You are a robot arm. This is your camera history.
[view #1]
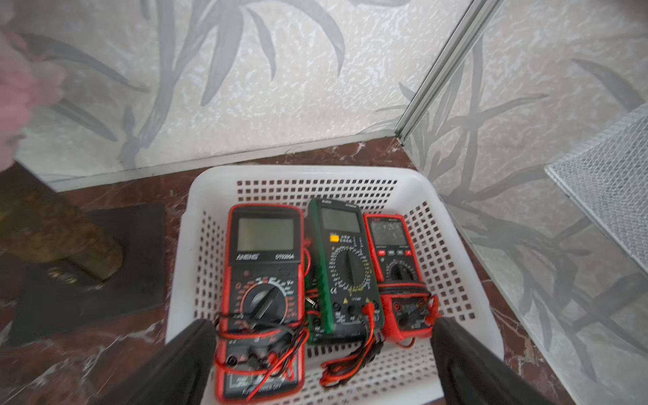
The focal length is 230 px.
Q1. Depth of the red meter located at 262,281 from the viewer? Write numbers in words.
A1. ten inches

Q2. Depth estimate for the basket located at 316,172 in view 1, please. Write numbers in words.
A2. thirteen inches

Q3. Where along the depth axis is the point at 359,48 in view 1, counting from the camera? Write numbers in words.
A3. sixteen inches

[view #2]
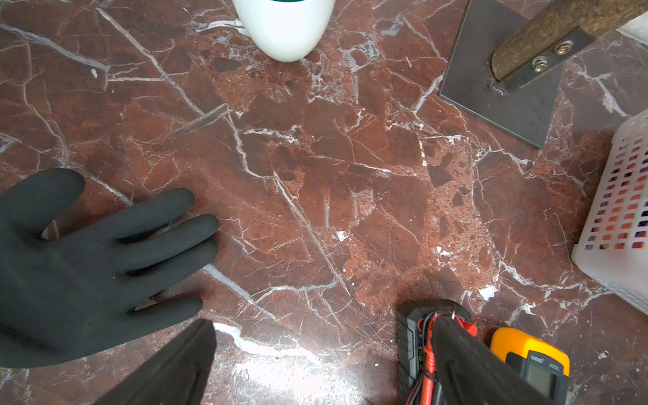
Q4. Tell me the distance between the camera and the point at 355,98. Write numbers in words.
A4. ten inches

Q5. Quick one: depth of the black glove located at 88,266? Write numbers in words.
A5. seven inches

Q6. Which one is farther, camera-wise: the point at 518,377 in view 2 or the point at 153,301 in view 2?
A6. the point at 153,301 in view 2

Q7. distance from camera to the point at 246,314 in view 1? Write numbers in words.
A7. nine inches

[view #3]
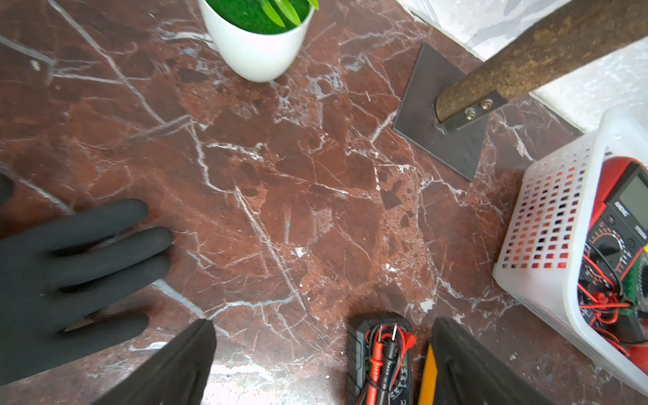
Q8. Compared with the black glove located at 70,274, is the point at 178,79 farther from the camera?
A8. yes

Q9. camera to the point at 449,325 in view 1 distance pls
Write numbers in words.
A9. three inches

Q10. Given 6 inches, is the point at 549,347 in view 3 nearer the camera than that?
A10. no

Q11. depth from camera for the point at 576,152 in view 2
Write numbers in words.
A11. eleven inches

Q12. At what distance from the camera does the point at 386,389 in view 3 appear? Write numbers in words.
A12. eight inches

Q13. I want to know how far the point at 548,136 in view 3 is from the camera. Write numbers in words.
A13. sixteen inches

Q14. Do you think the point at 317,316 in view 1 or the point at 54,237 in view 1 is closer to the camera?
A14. the point at 54,237 in view 1

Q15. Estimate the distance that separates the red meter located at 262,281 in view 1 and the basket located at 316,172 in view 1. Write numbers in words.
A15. six inches

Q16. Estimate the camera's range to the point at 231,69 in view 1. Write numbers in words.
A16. thirteen inches

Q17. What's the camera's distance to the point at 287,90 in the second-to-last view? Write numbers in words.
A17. nine inches

